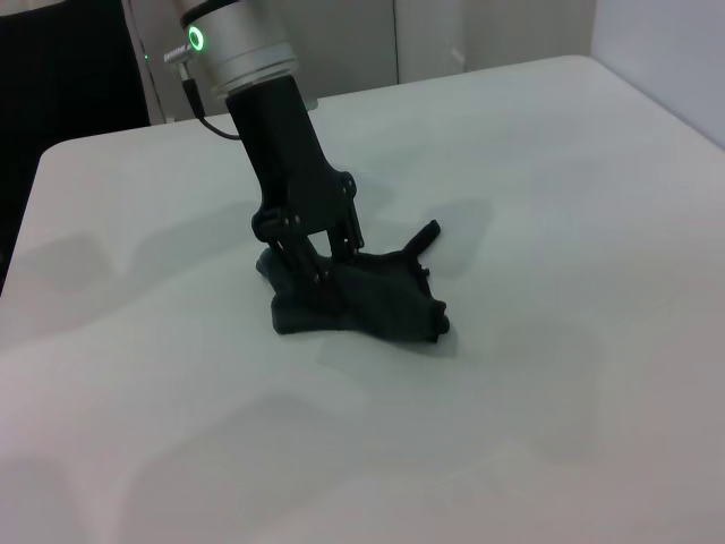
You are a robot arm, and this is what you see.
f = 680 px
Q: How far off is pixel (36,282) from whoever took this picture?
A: Measured from the camera, pixel (36,282) is 19.9 inches away.
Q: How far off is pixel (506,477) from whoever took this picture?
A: Measured from the camera, pixel (506,477) is 14.0 inches away.
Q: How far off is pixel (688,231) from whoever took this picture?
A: Measured from the camera, pixel (688,231) is 20.2 inches away.
